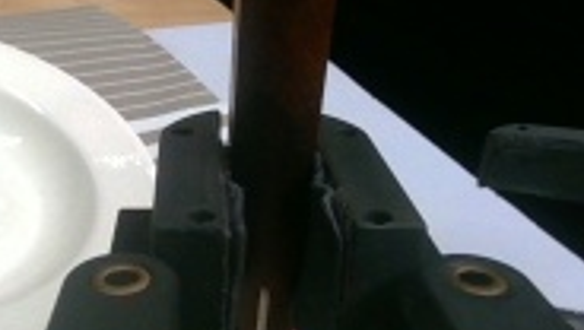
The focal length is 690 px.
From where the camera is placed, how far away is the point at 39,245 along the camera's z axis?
0.30 m

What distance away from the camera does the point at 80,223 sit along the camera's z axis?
0.30m

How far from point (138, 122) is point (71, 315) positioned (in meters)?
0.36

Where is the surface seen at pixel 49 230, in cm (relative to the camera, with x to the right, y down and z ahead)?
(-11.1, 3.0, 30.4)

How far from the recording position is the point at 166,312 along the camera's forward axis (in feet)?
0.22

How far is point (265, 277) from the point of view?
0.312 feet

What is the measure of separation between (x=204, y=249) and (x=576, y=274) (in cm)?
48.0

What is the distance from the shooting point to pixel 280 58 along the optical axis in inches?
3.25

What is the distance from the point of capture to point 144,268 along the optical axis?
72 mm

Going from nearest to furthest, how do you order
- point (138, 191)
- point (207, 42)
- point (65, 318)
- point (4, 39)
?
point (65, 318) → point (138, 191) → point (4, 39) → point (207, 42)

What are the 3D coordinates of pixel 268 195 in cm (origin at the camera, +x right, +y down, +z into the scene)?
(-0.3, 0.4, 9.0)

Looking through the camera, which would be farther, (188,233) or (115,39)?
(115,39)

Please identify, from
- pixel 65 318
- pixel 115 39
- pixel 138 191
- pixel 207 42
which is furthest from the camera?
pixel 207 42

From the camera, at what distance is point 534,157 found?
0.823 feet

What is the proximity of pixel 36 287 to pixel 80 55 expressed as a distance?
8.88 inches

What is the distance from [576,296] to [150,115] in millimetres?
301

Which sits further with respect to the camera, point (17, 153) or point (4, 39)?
point (4, 39)

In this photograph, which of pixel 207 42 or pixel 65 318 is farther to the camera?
pixel 207 42

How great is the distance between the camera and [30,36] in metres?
0.45

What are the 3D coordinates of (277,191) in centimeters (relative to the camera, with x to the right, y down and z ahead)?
(-0.2, 0.3, 9.0)

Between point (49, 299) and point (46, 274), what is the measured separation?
0.02 meters

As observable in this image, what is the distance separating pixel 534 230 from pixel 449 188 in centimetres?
6.9

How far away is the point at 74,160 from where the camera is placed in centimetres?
33.0
